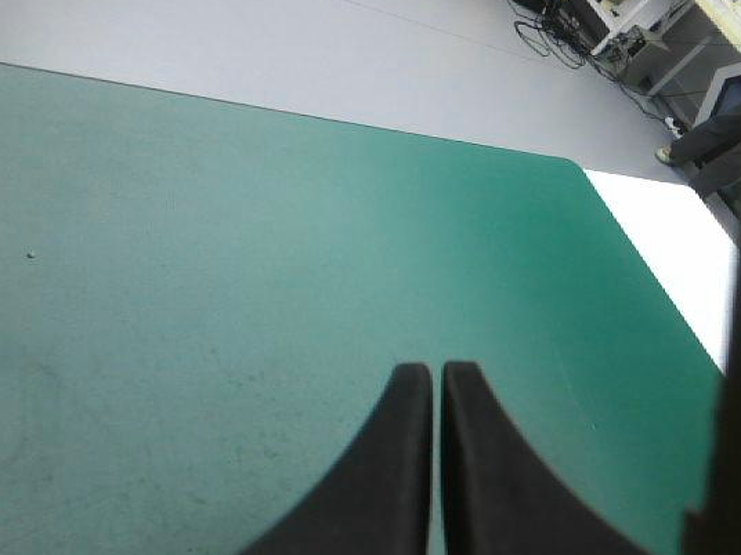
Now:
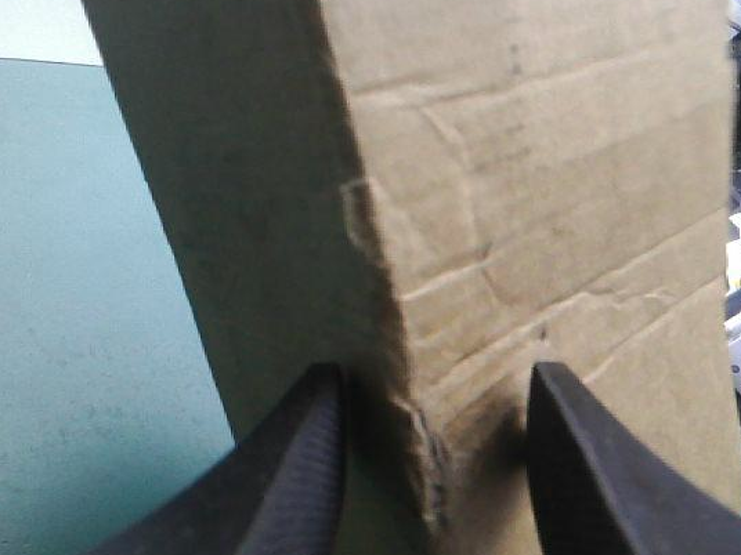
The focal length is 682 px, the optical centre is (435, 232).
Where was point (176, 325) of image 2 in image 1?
[330, 358]
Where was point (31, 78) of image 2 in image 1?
[215, 116]
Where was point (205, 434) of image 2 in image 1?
hidden
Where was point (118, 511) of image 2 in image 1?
hidden
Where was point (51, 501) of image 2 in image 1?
[229, 516]
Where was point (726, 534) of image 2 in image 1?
on the gripper
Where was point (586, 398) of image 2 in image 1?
on the gripper
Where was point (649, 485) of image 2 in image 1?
on the gripper
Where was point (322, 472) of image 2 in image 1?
on the gripper
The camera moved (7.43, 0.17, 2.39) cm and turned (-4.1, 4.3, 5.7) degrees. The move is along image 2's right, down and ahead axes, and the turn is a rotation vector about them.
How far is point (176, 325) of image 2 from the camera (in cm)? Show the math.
Match in image 1: (330, 358)
Lens distortion: small
Corrected for the turn = (330, 358) rotated by (4.1, -4.3, -5.7) degrees = (289, 322)
Disparity in x = 289 - 176 = 113 px
Pixels from centre = 289 - 435 = -146 px
Depth = (focal length · move right - pixels from centre · move ahead) / disparity = (682 · 7.43 - (-146) · 2.39) / 113 = (5067.26 - (-348.94)) / 113 = 5416.2 / 113 = 47.9 cm
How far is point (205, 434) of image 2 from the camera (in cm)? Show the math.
Match in image 1: hidden, so can't triangulate
Depth ≈ 44.4 cm
